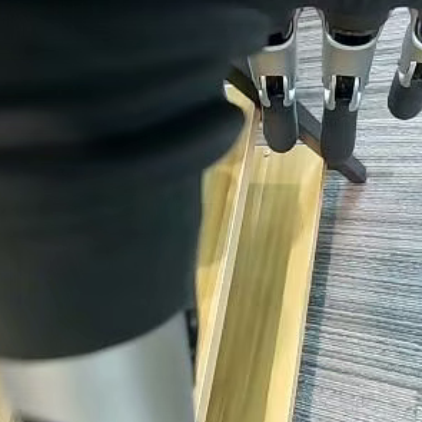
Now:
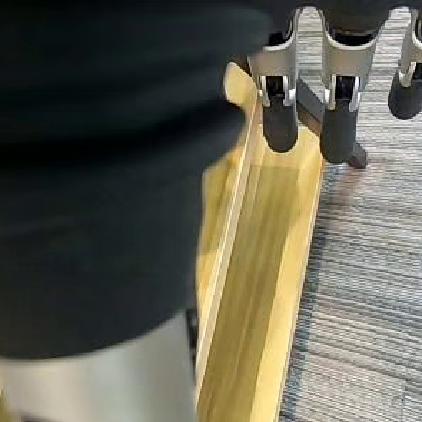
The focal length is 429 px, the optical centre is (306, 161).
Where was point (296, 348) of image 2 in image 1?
[306, 364]
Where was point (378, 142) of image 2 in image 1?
[376, 157]
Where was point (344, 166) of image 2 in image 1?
[344, 182]
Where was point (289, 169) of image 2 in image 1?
[290, 185]
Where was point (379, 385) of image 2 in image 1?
[391, 397]
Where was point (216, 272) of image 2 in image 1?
[220, 282]
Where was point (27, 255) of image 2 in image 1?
on the gripper
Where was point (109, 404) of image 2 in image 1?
on the gripper
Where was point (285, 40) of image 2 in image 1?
on the gripper
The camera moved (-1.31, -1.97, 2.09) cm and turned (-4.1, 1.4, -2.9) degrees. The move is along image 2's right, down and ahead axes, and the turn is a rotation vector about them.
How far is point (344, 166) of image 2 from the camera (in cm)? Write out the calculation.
Same point in image 1: (344, 182)
Lens distortion: small
With the camera's turn undone = (344, 182) rotated by (4.1, -1.4, 2.9) degrees = (333, 153)
Disparity in y = 153 - 166 = -13 px
Pixels from centre = 153 - 161 = -8 px
Depth = (focal length * move down - pixels from centre * move ahead) / disparity = (429 * (-1.97) - (-8) * 2.09) / (-13) = (-845.13 - (-16.72)) / (-13) = -828.41 / (-13) = 63.7 cm
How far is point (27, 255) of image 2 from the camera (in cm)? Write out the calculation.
Same point in image 1: it moves with the camera, so can't triangulate
Estimated depth ≈ 4.7 cm
